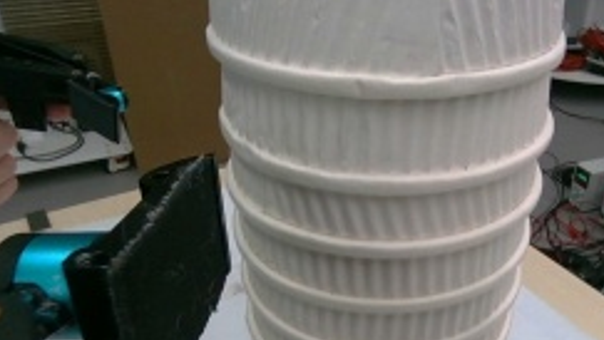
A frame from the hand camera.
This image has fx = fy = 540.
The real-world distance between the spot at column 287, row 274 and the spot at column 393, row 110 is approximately 4.4 cm.
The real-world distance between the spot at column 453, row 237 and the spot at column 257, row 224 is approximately 3.9 cm.
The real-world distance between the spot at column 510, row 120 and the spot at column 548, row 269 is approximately 46.2 cm.
